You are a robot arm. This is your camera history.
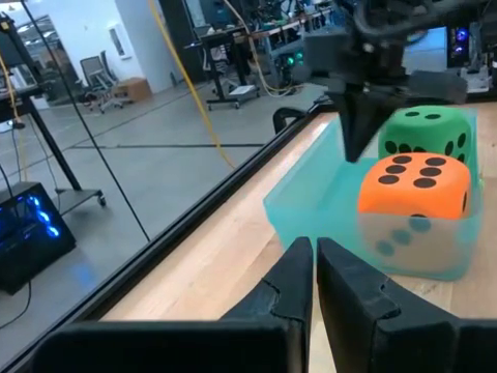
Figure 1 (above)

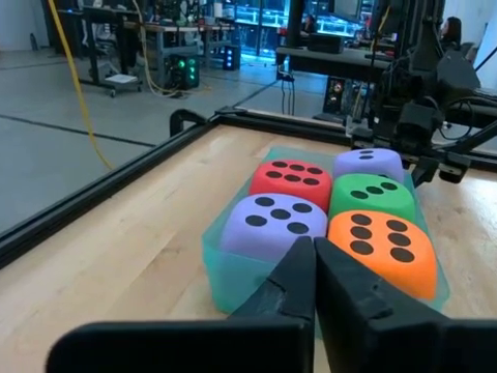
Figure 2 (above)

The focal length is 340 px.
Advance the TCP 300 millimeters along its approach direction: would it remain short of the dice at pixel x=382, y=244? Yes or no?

no

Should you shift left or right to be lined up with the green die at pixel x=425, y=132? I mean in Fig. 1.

right

